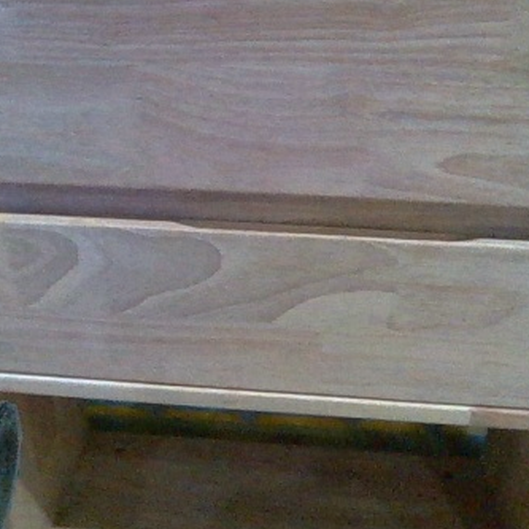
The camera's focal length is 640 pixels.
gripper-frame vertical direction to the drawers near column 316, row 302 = down
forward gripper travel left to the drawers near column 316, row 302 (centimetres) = 28.3
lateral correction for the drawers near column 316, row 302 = right
